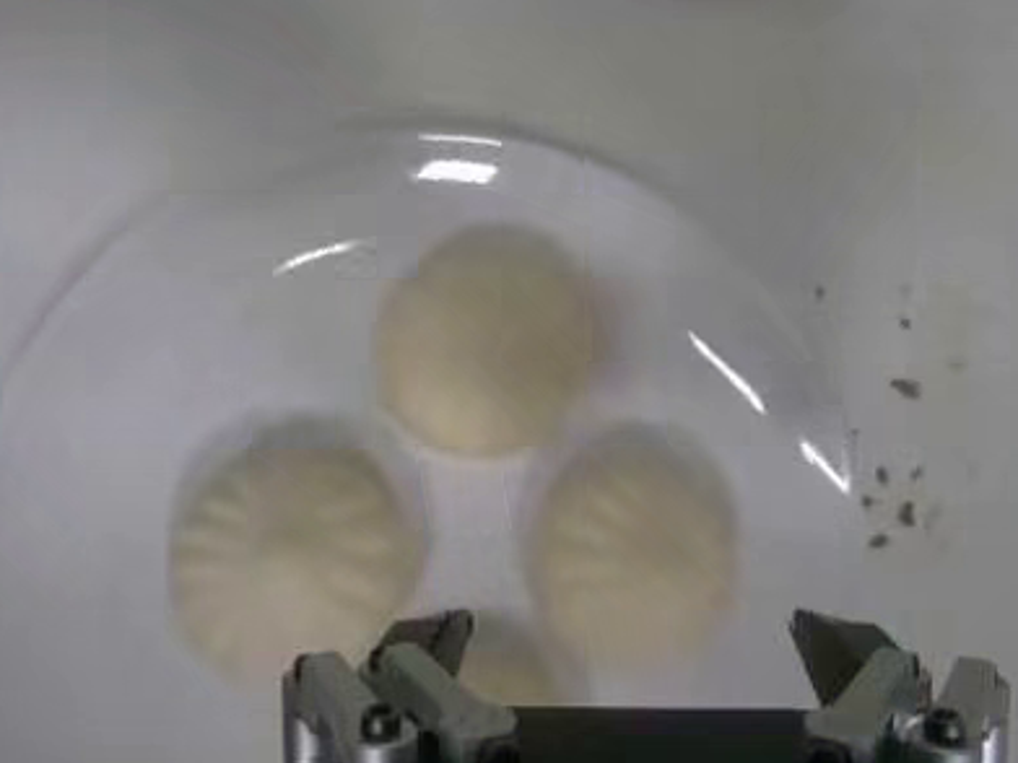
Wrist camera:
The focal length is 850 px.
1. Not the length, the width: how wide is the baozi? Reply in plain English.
8.2 cm
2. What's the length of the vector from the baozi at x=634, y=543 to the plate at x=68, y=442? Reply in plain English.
20.0 cm
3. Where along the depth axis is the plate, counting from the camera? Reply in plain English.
28.2 cm or so.
